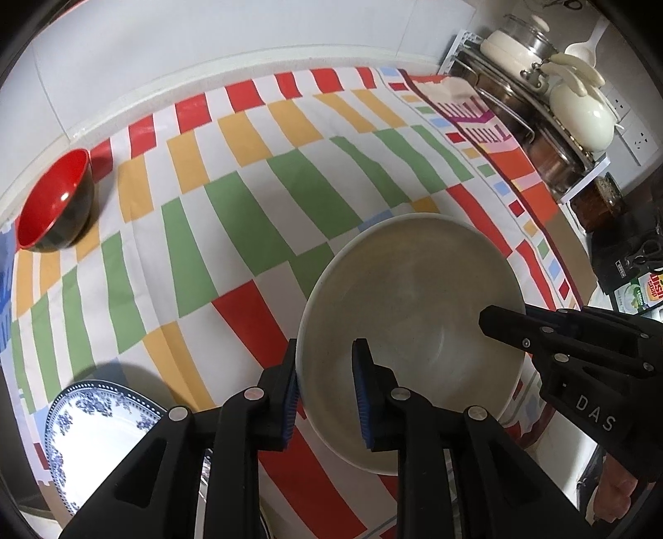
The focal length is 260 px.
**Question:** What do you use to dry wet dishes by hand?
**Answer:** A dish towel

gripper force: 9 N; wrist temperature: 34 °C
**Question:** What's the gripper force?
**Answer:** 9 N

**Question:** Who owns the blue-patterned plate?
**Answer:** The photo can't tell me who owns the plate.

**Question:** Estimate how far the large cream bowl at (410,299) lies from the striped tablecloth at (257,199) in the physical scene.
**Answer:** approx. 0.159 m

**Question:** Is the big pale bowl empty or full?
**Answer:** The big pale bowl is empty.

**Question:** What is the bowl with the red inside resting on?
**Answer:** It is resting on the colourful striped cloth.

